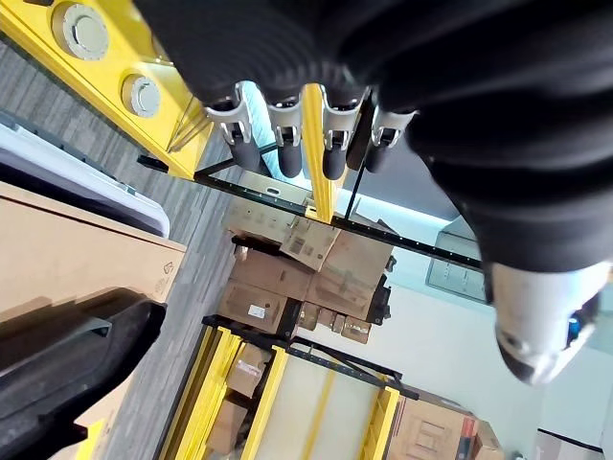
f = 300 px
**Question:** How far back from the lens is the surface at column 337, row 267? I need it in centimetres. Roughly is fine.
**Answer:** approximately 161cm

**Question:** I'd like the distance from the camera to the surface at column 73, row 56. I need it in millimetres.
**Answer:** approximately 518mm

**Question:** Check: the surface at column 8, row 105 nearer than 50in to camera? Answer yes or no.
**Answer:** yes

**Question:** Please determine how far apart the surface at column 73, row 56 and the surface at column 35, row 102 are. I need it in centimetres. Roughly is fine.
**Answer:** approximately 27cm

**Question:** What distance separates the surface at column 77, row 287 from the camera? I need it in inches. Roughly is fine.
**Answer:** approximately 13in

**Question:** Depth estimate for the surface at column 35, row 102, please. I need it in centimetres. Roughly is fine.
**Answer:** approximately 68cm

